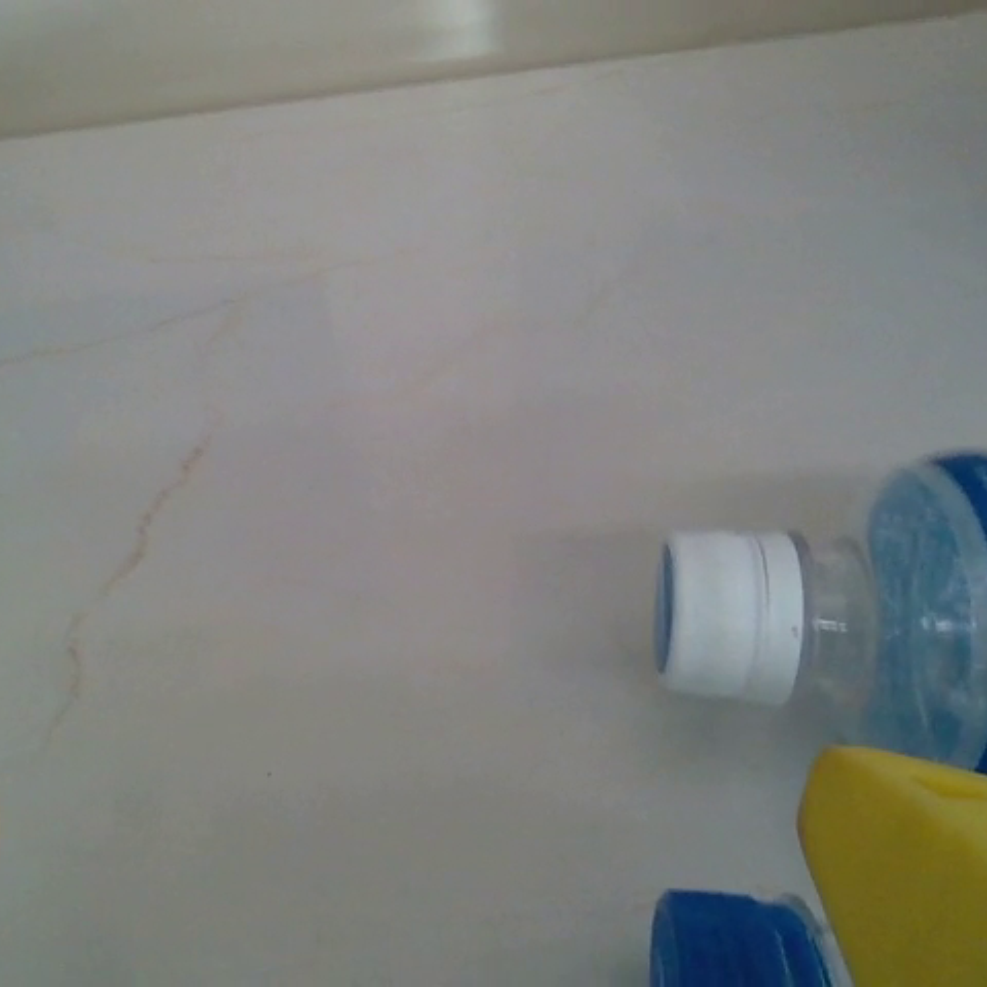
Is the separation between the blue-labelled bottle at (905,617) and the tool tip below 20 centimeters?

yep

